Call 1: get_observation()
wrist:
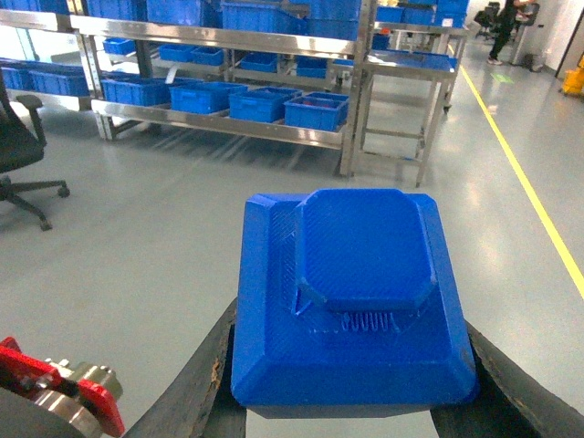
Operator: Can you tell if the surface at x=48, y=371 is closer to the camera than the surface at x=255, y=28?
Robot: yes
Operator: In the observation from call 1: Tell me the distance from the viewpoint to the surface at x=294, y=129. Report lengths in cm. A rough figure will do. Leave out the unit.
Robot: 241
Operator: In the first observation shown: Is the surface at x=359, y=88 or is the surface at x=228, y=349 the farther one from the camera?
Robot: surface at x=359, y=88
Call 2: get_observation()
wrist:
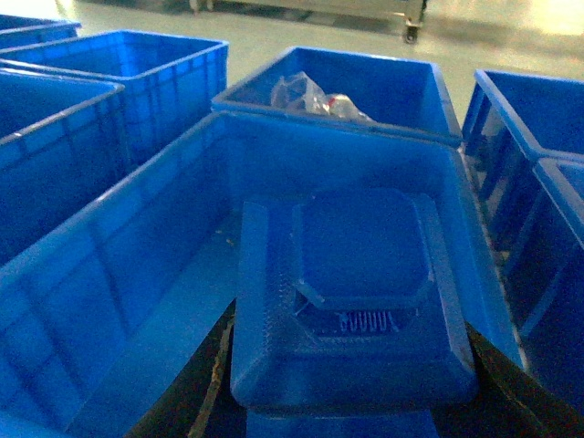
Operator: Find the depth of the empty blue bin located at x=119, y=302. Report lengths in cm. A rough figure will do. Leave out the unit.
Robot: 34
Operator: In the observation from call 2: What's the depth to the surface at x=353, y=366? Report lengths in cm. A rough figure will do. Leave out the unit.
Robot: 6
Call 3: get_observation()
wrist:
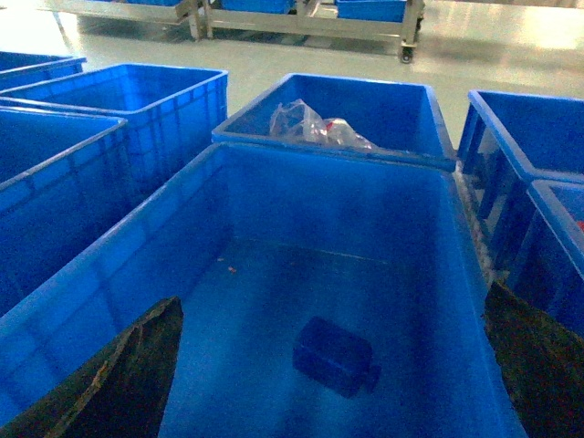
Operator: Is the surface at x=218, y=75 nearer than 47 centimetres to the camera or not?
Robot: no
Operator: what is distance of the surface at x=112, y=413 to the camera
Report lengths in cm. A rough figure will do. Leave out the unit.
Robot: 7
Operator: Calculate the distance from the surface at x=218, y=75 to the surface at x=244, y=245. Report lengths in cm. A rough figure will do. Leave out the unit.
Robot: 53
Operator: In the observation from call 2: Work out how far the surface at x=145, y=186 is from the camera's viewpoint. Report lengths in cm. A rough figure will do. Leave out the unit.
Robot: 35
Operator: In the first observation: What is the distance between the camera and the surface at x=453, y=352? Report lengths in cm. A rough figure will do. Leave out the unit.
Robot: 7
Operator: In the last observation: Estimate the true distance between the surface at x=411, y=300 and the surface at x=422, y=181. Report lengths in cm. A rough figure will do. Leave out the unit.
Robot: 16
